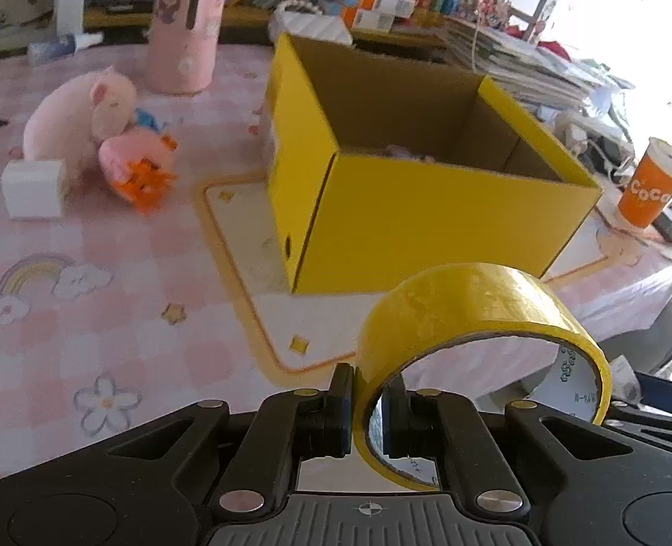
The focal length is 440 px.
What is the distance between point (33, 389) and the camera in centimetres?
20.7

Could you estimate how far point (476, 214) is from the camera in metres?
0.29

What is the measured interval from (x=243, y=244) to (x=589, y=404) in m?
0.27

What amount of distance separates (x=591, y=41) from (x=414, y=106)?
145.6 centimetres

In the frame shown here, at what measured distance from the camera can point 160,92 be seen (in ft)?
1.51

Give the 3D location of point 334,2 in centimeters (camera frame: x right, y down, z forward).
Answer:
(-1.1, -49.1, 69.3)

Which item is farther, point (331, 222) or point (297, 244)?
point (297, 244)

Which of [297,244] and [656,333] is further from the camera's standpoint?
[656,333]

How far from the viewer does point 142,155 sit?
0.30 m

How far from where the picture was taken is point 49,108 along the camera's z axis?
0.27 m

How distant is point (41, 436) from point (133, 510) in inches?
7.72

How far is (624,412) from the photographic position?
0.15 m

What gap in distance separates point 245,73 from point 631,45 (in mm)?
1795

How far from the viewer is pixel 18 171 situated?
26.0 cm

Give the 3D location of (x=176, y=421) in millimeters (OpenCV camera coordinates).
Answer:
(-35, 32, 87)

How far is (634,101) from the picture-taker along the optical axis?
4.431 feet

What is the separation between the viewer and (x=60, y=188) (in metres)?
0.28

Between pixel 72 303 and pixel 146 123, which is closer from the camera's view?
pixel 72 303

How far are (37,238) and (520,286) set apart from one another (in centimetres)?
32.3

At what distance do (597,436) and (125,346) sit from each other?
0.826 feet

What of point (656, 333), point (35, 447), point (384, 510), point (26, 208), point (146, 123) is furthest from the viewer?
point (656, 333)

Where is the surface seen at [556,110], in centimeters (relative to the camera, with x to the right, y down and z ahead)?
(42.5, -31.9, 74.2)

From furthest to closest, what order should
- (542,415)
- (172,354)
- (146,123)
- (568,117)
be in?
(568,117)
(146,123)
(172,354)
(542,415)
